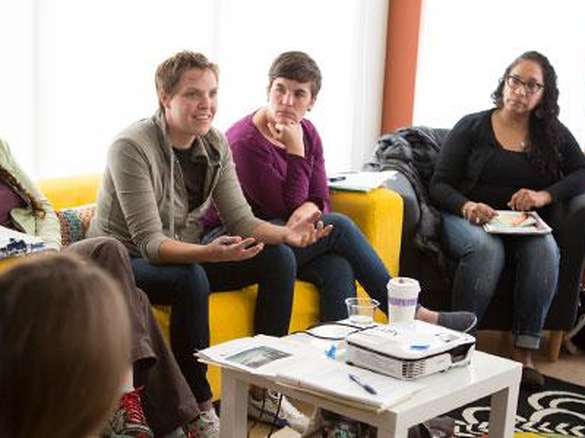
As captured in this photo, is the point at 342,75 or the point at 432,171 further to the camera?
the point at 342,75

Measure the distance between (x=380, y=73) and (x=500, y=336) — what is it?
1703mm

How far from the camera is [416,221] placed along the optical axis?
3572 mm

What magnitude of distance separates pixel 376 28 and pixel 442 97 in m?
0.53

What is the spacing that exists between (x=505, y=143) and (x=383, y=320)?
898mm

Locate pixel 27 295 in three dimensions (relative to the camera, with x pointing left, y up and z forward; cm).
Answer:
(25, -7, 87)

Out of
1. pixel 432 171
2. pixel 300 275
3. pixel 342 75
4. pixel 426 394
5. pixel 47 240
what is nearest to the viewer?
pixel 426 394

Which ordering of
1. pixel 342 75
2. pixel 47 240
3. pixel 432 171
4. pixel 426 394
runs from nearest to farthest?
pixel 426 394 → pixel 47 240 → pixel 432 171 → pixel 342 75

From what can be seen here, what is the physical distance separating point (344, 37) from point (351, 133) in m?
0.51

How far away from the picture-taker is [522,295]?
343cm

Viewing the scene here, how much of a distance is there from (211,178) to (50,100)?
0.83 metres

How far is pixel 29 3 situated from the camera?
3.22 m

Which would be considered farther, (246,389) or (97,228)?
(97,228)

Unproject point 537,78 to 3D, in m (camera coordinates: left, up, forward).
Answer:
(-0.97, 0.56, 3.61)

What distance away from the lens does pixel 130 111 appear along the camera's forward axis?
144 inches

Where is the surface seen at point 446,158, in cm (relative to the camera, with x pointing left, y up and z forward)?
(-63, 25, 374)

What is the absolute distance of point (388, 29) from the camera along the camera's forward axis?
492 centimetres

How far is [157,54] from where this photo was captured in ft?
12.1

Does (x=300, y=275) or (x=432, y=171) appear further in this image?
(x=432, y=171)

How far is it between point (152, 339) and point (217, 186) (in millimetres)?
709

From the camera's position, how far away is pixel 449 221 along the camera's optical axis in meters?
3.62

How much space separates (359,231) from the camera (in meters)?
3.12

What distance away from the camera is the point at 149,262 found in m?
2.66
